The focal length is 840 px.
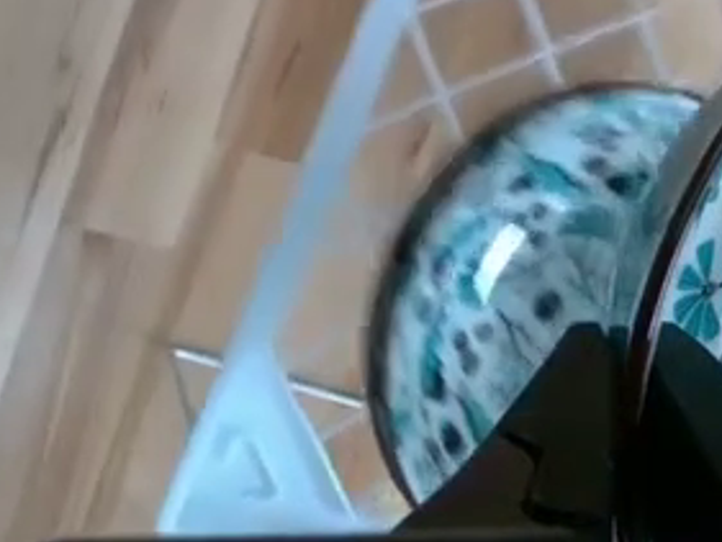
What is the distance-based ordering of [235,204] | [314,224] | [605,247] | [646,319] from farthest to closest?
[235,204], [314,224], [605,247], [646,319]

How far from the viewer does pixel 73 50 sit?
343 mm

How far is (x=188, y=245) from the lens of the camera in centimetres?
37.0

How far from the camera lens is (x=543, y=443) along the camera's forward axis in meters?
0.071

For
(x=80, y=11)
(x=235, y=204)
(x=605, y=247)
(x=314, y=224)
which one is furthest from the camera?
(x=235, y=204)

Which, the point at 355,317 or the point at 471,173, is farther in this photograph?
the point at 355,317

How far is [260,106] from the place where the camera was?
0.364 meters

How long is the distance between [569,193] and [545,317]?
2.6 centimetres

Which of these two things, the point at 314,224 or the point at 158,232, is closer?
the point at 314,224

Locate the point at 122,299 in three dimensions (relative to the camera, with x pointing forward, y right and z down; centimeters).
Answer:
(36.8, -9.4, 1.1)

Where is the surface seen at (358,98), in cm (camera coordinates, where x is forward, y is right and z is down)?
(22.8, 0.0, -4.6)

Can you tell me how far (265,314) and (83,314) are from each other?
161 millimetres

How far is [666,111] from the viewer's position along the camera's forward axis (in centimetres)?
17.0

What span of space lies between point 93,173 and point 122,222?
0.86 inches

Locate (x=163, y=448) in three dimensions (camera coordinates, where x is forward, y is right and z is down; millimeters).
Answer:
(386, -81, 74)

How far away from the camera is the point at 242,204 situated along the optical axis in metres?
0.371

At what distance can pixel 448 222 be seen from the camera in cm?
16.8

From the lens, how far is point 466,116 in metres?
0.387

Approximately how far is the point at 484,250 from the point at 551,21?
258 millimetres

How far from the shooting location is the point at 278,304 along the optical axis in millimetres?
228

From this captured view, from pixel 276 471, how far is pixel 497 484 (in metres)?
0.183

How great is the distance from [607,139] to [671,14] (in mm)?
280

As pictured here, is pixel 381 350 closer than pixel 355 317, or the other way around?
pixel 381 350
